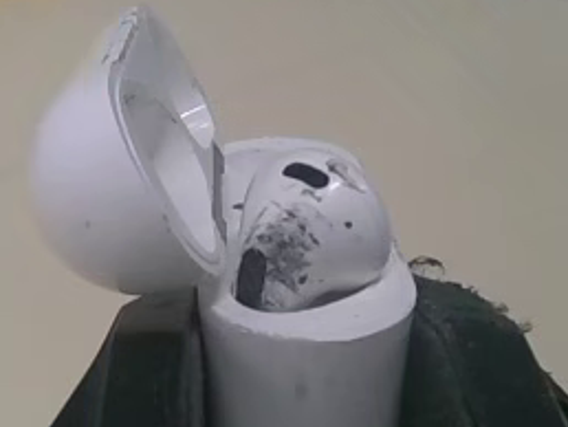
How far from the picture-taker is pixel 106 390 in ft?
0.22

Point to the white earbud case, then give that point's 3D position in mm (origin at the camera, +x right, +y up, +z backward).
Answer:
[304, 368], at (2, -13, -73)

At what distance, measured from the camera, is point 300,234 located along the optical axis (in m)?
0.08

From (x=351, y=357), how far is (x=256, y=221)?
14 millimetres

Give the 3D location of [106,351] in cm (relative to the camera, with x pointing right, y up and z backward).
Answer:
(-1.5, -1.1, -7.1)

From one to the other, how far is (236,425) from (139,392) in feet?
0.05

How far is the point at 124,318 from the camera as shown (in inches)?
2.95

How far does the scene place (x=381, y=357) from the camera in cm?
7.5

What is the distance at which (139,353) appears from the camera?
69 mm

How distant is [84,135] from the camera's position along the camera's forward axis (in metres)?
0.07

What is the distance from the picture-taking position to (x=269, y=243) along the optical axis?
0.249ft

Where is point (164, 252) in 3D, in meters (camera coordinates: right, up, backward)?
(-0.010, -0.003, -0.074)

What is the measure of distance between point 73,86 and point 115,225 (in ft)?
0.04

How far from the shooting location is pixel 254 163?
82 millimetres

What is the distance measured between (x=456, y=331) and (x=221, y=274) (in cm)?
2.1
